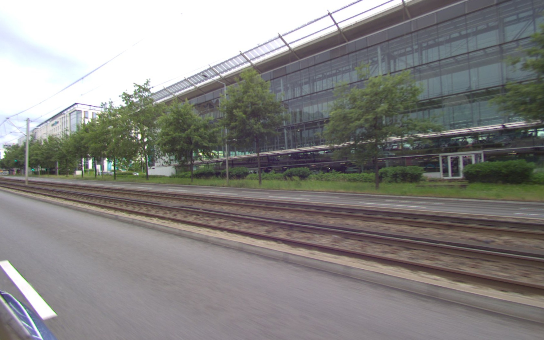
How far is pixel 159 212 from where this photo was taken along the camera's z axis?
468 inches

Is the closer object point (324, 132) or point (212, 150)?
point (324, 132)

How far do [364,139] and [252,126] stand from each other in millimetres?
12142

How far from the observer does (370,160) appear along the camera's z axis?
21991 millimetres

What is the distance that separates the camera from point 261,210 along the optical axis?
1136cm

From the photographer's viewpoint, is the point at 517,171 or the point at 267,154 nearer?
the point at 517,171

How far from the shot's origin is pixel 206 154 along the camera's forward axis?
39.4m

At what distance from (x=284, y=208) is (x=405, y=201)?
8017 mm

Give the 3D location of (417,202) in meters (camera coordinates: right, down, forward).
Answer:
(7.51, 1.65, 15.83)

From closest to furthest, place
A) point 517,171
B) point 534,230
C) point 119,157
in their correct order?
point 534,230
point 517,171
point 119,157

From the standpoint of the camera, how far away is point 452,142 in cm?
4670

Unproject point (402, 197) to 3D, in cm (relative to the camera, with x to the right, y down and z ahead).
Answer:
(847, 171, 1993)

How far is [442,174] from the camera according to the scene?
30240mm

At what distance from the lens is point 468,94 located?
30133 mm

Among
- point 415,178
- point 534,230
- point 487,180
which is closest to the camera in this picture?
point 534,230

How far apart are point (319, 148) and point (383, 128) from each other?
15.4m

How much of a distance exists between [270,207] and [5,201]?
560 inches

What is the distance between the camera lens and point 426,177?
29.3 metres

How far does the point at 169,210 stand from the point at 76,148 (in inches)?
2293

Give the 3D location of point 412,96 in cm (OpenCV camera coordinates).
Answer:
(1047, -529, 2273)

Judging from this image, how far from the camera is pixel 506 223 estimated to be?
7942 mm

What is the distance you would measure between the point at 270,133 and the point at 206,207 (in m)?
17.3

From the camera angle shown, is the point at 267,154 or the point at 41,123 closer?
the point at 41,123
